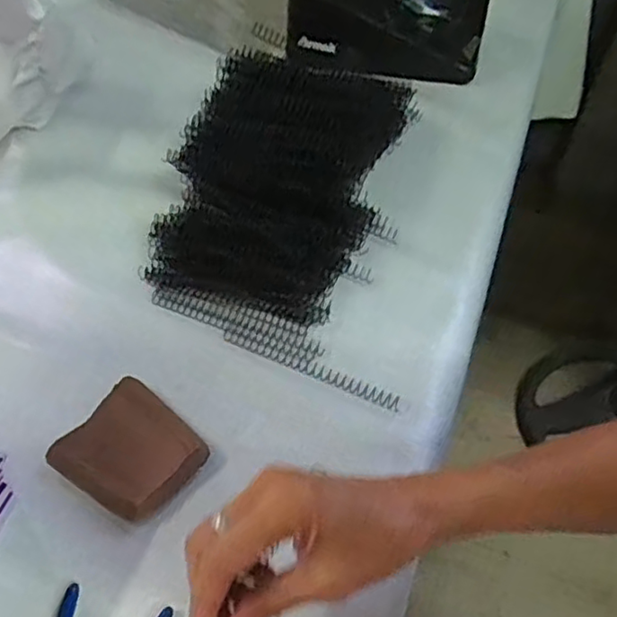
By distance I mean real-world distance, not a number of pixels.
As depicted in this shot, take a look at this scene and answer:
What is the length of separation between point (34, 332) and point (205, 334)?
153mm

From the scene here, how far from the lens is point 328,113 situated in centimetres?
60.9

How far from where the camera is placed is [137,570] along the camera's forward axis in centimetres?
37.9

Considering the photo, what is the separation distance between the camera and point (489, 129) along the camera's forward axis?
0.720m

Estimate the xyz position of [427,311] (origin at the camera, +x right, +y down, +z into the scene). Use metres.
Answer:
(0.093, 0.008, 0.545)

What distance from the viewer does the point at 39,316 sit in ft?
1.767

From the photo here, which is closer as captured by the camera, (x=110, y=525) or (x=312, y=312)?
(x=110, y=525)

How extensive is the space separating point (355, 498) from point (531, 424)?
123.0cm

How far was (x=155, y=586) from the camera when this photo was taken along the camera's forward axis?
37.2 cm

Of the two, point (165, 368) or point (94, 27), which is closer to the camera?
point (165, 368)

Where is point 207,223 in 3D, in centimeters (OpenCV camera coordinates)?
(-8.9, -6.8, 55.2)

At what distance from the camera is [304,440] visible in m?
0.460

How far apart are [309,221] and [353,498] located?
30.8cm

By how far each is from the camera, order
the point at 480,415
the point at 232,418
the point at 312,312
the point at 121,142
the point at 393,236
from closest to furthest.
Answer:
the point at 232,418
the point at 312,312
the point at 393,236
the point at 121,142
the point at 480,415

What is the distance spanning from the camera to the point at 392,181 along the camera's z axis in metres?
0.625

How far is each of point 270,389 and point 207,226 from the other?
15.5cm

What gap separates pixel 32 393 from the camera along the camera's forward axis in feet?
1.595

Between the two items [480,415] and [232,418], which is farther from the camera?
[480,415]

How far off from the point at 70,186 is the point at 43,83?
0.096 meters

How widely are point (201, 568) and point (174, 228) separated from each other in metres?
0.346

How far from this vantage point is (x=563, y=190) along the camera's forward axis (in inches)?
66.12

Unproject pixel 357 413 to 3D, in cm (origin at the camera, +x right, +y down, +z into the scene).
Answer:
(3.5, 8.1, 47.6)

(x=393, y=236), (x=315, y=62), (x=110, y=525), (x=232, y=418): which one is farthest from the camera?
(x=315, y=62)
